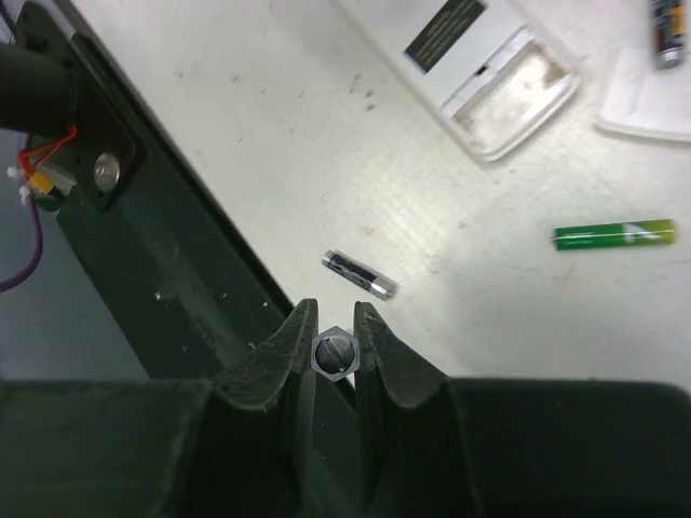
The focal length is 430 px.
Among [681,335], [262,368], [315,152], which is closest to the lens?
[262,368]

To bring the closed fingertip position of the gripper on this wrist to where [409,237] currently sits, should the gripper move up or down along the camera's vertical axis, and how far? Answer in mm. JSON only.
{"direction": "up", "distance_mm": 29}

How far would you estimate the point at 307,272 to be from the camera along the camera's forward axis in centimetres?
25.5

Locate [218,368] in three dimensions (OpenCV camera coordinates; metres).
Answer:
(-0.085, 0.076, 0.291)

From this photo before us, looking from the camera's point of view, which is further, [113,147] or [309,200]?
[113,147]

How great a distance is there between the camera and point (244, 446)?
1.91 inches

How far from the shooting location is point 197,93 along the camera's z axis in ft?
0.95

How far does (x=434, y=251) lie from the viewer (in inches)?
8.58

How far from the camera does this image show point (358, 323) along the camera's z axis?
121 mm

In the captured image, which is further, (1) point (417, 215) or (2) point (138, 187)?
(2) point (138, 187)

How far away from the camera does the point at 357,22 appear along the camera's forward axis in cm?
21.4

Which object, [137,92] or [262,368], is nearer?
[262,368]

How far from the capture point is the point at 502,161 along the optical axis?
20.0 cm

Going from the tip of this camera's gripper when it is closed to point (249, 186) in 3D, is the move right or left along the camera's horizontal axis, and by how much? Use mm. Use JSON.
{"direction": "left", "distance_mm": 57}

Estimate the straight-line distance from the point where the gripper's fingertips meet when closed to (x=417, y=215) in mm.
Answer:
92

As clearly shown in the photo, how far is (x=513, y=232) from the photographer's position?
0.20 metres

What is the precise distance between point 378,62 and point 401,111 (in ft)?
0.10

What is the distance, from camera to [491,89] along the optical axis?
0.20 metres

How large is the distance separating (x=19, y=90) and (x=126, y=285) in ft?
0.51

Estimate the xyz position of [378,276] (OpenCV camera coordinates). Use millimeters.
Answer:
(19, 11, 233)

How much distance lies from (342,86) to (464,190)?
0.09 meters

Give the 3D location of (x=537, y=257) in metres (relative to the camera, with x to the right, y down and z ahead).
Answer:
(0.089, 0.000, 0.195)

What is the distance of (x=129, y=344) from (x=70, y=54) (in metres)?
0.24

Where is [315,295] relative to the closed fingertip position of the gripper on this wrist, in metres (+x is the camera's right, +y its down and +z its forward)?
(-0.013, 0.004, 0.104)

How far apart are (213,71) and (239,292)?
0.15 metres

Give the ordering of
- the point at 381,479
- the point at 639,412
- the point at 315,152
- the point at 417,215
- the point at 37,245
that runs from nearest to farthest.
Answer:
1. the point at 639,412
2. the point at 381,479
3. the point at 417,215
4. the point at 315,152
5. the point at 37,245

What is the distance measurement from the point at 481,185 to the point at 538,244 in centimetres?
3.9
